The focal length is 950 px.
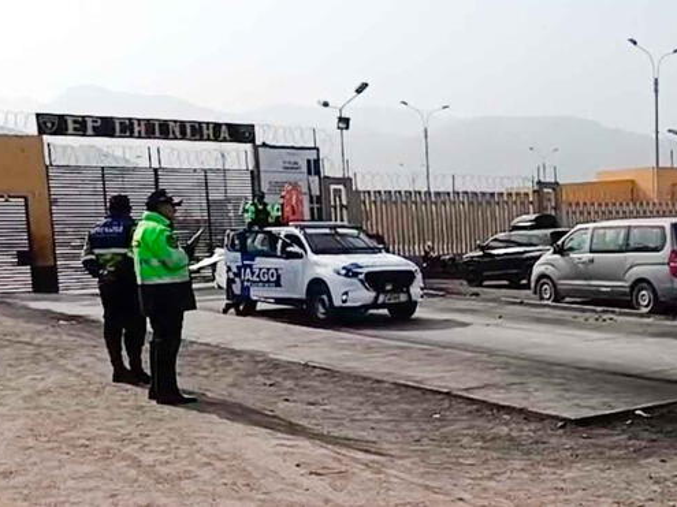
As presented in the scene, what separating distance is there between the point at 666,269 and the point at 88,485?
1246 centimetres

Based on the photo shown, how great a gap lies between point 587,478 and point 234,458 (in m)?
2.34

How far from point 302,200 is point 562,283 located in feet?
32.8

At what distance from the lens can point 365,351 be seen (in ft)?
40.1

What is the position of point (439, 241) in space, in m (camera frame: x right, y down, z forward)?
(3.00, -0.36, 28.15)

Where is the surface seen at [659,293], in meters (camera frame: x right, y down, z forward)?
(5.43, 0.67, 16.00)

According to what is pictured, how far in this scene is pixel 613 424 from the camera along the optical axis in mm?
7923

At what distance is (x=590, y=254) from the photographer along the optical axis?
57.5 ft

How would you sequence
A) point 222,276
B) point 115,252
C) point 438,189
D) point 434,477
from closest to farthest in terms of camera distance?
point 434,477, point 115,252, point 222,276, point 438,189

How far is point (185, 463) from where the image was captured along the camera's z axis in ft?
20.3

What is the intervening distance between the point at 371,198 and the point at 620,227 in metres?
10.9

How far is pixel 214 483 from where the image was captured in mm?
5746

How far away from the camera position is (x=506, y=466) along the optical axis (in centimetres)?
662

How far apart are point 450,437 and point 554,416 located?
3.60 feet

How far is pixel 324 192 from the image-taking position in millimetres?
26821

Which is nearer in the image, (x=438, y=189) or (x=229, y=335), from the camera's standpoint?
(x=229, y=335)

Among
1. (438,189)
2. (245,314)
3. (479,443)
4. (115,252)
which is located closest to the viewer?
(479,443)

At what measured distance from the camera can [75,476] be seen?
585 centimetres

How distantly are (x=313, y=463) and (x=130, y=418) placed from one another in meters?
2.07

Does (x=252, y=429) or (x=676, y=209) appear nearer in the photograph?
(x=252, y=429)

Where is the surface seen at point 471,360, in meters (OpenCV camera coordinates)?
(1.58, 1.27, 11.33)

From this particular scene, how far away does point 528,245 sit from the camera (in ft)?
73.3

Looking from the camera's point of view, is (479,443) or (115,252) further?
(115,252)
